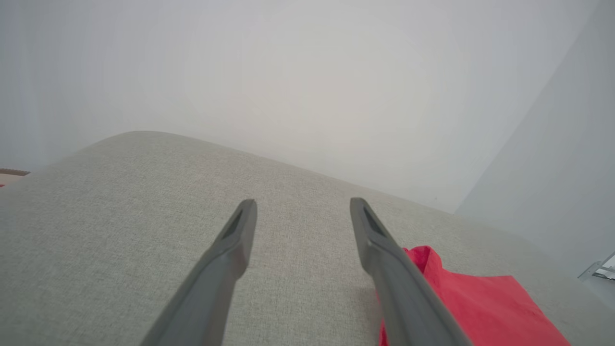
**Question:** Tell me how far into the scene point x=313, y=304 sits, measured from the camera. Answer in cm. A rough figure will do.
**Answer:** 23

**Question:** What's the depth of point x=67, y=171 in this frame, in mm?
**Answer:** 299

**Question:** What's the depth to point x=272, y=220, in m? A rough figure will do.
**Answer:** 0.30

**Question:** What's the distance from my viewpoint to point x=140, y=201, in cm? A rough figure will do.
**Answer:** 28

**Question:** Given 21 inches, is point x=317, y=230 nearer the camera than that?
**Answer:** Yes.

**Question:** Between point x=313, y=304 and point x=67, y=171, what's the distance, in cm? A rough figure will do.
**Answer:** 35

